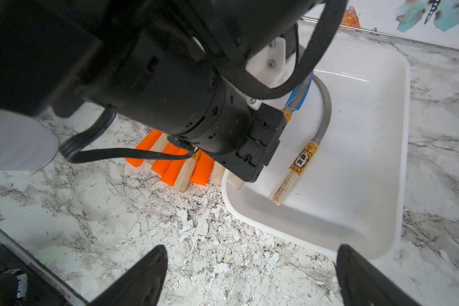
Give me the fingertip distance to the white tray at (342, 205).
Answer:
It's 10.6 in.
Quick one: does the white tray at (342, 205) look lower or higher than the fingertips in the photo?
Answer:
The white tray at (342, 205) is higher in the photo.
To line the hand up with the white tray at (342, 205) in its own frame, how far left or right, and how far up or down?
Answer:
Move 6.5 in right and 4.7 in down.
